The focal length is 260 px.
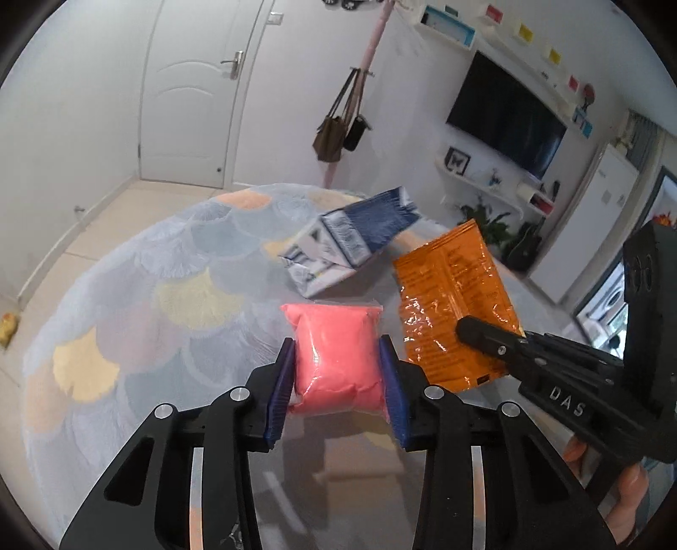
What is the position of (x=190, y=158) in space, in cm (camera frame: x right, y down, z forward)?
(-109.9, -90.1, 154.4)

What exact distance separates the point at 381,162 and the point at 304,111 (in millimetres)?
636

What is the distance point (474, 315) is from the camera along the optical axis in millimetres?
152

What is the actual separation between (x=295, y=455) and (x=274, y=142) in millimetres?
1797

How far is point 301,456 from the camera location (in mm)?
110

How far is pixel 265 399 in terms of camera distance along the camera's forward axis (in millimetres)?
74

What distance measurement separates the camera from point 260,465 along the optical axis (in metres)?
0.10

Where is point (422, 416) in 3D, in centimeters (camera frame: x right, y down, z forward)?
(2.5, 4.1, 6.8)

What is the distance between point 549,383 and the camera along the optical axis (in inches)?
2.81

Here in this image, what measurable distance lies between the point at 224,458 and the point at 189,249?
0.573 feet

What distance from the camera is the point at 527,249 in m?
2.06

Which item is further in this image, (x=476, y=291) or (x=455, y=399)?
(x=476, y=291)

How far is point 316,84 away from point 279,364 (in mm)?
1722

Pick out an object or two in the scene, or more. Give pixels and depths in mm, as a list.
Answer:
- round table (140, 305): 135 mm
- pink plastic packet (334, 356): 104 mm

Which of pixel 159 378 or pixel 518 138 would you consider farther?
pixel 518 138

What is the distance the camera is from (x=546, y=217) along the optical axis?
178.4 centimetres

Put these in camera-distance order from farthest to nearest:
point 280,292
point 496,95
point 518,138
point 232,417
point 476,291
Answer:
point 518,138, point 496,95, point 280,292, point 476,291, point 232,417

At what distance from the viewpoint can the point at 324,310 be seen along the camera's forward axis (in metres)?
0.12
